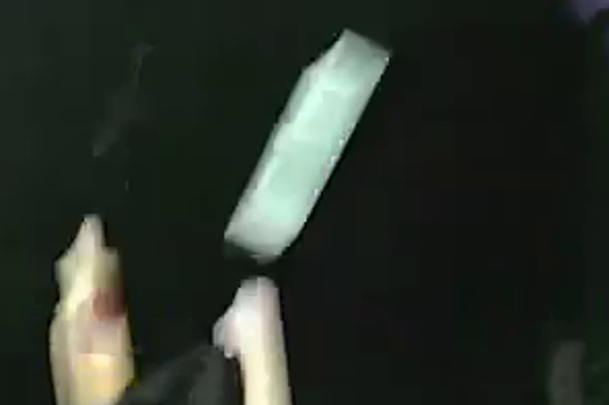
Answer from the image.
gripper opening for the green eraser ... 2 cm
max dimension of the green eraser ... 7 cm
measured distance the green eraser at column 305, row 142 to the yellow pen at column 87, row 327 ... 8 cm
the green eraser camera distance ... 26 cm
